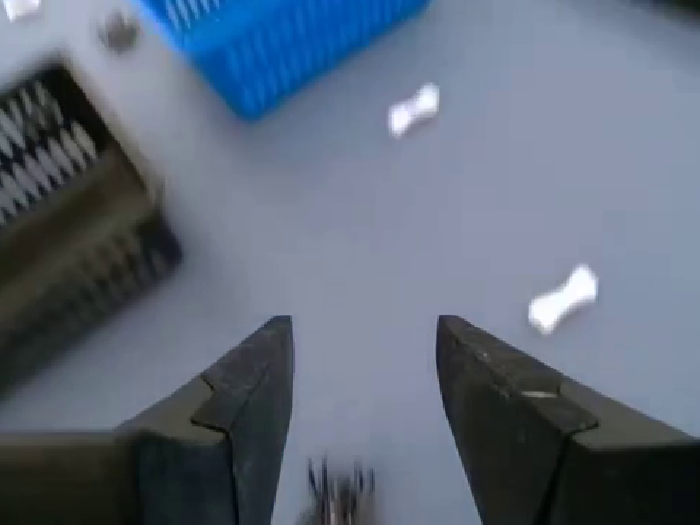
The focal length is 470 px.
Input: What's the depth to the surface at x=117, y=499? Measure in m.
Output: 0.034 m
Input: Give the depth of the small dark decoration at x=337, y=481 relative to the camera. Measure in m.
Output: 0.157 m
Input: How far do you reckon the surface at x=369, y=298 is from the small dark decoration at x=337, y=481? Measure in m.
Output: 0.066 m
